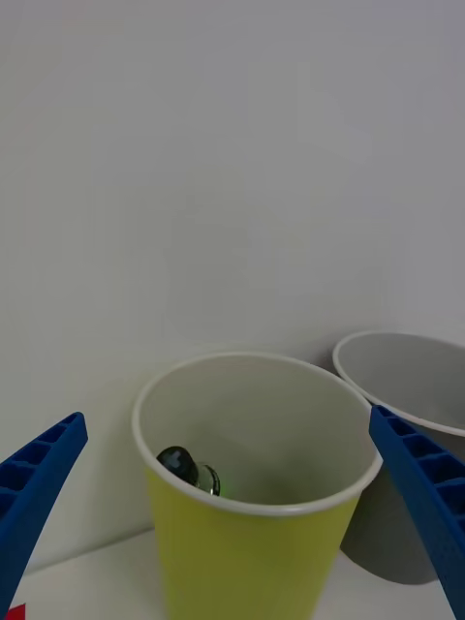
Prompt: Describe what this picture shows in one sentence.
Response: Between two blue gripper fingers, a yellow-green open container with a dark-topped object inside stands next to a grey container on a white surface, in front of a plain pale wall.

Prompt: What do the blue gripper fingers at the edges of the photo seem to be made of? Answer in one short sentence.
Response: They seem to be made of plastic or a rubbery material.

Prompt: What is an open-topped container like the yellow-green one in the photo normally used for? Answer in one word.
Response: Storage

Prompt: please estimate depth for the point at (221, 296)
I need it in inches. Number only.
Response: 15

